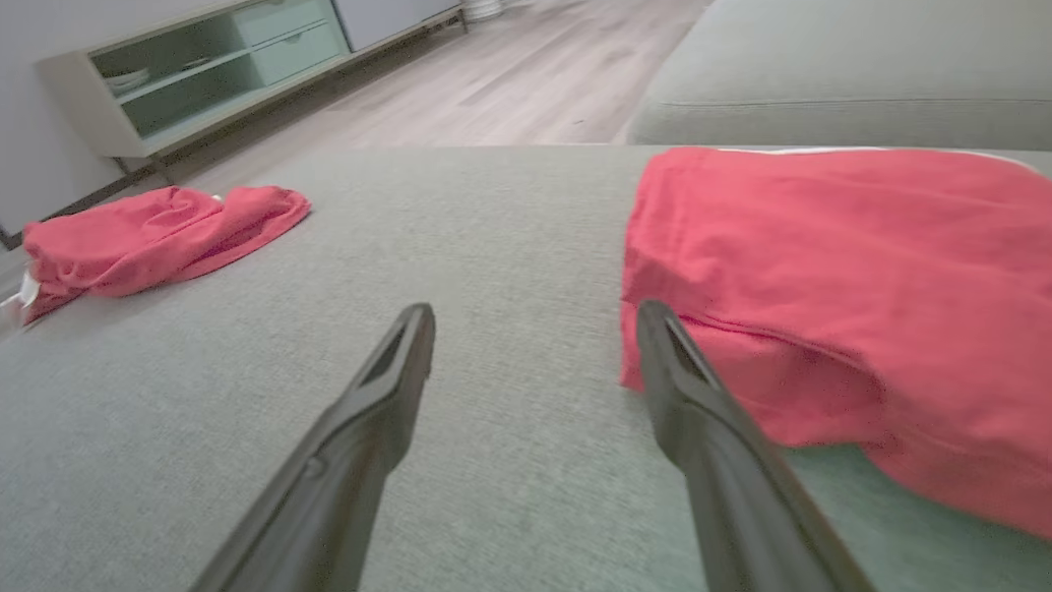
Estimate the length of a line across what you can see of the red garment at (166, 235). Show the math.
Real size ~ 22.2 cm
Endpoints: (29, 273), (304, 198)
Size in the image = sqrt((304 - 29)**2 + (273 - 198)**2) = 285 px
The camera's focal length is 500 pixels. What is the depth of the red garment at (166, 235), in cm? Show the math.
Depth = focal length * real size / size in the image = 500 * 22.2 / 285 = 38.9 cm
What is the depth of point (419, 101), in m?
2.076
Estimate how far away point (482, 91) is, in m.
1.987
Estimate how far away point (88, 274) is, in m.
0.344
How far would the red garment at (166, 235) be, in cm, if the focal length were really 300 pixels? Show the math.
Depth = focal length * real size / size in the image = 300 * 22.2 / 285 = 23.4 cm
